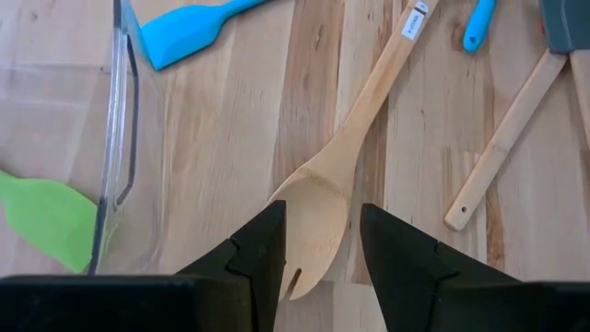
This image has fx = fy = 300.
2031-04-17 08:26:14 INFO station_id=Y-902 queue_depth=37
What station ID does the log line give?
The station ID is Y-902.
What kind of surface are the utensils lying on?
They are lying on a light wooden surface made of joined strips.
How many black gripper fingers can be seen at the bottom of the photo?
There are two black gripper fingers.
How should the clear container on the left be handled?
Grip its rim gently, avoiding knocks
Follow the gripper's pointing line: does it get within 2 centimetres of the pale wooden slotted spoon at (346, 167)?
no
